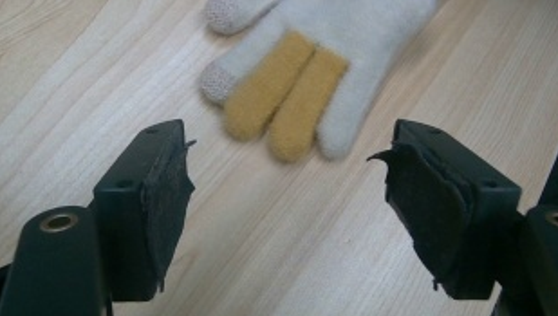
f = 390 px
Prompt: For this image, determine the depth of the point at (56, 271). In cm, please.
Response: 6.1 centimetres

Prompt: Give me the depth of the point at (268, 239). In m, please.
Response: 0.177 metres

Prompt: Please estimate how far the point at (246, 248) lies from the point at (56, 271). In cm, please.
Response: 11.7 centimetres

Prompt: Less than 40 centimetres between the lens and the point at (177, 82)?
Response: Yes

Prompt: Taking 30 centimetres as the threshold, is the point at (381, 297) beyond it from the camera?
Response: No

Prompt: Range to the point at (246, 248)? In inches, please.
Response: 6.8 inches

